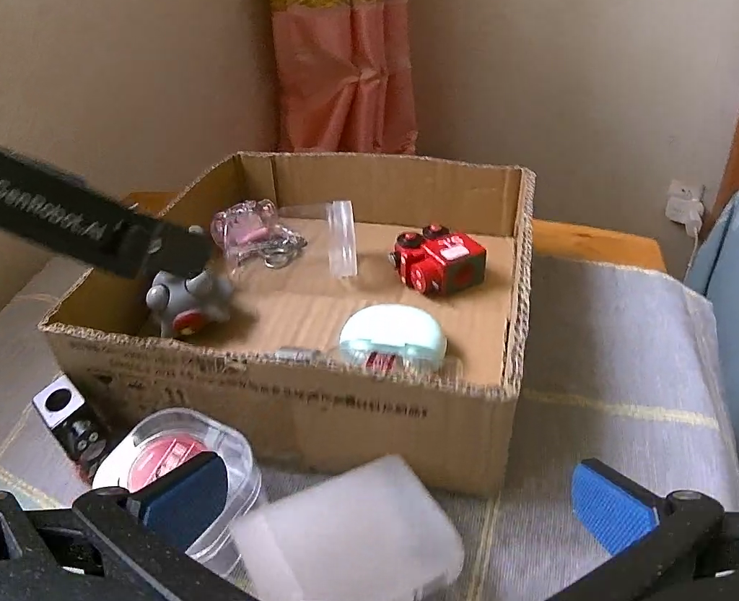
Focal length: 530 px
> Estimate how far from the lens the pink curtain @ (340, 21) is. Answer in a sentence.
The pink curtain @ (340, 21) sits 79.8 centimeters from the camera.
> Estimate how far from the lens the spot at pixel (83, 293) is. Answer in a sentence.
The spot at pixel (83, 293) sits 29.1 centimeters from the camera.
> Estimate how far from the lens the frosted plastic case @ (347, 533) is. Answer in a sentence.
The frosted plastic case @ (347, 533) sits 20.1 centimeters from the camera.
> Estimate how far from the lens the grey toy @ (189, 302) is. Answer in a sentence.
The grey toy @ (189, 302) sits 32.1 centimeters from the camera.
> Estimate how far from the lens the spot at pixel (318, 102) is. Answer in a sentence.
The spot at pixel (318, 102) sits 91.0 centimeters from the camera.
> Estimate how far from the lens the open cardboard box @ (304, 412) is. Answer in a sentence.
The open cardboard box @ (304, 412) sits 23.9 centimeters from the camera.
